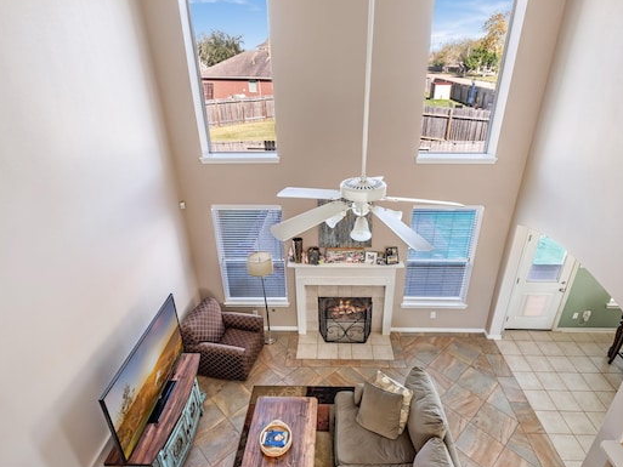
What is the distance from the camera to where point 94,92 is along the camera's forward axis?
334 centimetres

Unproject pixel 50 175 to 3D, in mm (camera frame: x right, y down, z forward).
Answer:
(-2049, -461, 2846)

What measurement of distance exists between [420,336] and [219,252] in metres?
3.65

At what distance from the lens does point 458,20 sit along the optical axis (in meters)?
4.24

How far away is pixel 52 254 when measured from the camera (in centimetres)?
287

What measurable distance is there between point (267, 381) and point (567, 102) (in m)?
5.28

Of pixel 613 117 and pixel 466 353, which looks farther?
pixel 466 353

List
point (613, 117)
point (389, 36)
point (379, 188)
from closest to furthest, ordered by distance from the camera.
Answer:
point (379, 188) < point (613, 117) < point (389, 36)

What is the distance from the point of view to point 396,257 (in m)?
5.43

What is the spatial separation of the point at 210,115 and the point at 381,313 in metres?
4.04

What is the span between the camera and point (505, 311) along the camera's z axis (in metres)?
5.72

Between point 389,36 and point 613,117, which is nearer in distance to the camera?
point 613,117

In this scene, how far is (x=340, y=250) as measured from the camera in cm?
545

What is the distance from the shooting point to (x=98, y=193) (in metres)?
3.42

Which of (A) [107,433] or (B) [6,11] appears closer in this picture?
(B) [6,11]

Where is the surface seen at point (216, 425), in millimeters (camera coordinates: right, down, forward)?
(-1214, 2472, 4677)

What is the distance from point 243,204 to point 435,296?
348cm

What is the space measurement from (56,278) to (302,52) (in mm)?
3508

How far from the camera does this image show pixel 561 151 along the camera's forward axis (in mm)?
4013

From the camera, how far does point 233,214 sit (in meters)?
5.44

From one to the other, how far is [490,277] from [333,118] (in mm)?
3549

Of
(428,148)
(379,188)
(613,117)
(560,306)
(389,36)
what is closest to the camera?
(379,188)

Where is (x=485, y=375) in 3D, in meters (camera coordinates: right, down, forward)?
(2.59, 2.11, 5.24)
